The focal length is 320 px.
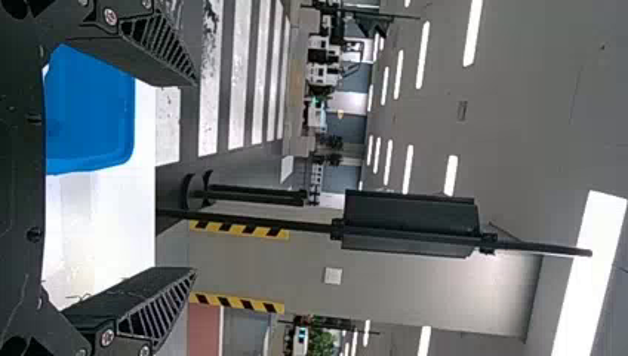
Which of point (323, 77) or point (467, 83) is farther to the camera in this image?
point (323, 77)

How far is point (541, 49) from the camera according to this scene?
263.2 cm

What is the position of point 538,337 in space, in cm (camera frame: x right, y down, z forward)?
(161.3, 115.8, 228.5)

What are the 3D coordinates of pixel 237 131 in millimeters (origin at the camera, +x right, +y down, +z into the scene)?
(-849, -505, 3552)

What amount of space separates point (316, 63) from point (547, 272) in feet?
26.072

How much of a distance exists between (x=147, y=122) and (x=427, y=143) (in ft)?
17.566

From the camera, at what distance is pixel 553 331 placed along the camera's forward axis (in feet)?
7.045

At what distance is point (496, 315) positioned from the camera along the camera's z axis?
2.465 metres

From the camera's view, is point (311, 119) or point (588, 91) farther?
point (311, 119)

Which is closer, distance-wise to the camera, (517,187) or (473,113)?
(517,187)

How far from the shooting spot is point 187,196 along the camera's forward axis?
94.77 inches

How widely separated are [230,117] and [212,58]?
71.9 cm

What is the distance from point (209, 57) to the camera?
256.3 centimetres

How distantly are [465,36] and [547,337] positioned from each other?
12.160ft

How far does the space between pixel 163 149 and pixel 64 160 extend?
6.231ft

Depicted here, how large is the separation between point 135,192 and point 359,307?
232.2 cm

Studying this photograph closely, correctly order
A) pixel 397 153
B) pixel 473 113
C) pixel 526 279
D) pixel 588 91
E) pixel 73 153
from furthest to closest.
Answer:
pixel 397 153, pixel 473 113, pixel 526 279, pixel 588 91, pixel 73 153

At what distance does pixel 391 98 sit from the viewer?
340.10 inches

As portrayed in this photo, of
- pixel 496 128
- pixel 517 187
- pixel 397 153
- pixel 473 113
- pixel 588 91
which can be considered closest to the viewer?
pixel 588 91

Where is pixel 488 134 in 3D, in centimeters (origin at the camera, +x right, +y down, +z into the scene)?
(186.5, -45.8, 342.4)

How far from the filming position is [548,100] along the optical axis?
248.1cm

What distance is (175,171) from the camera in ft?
7.320

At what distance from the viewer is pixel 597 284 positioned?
1.829 m
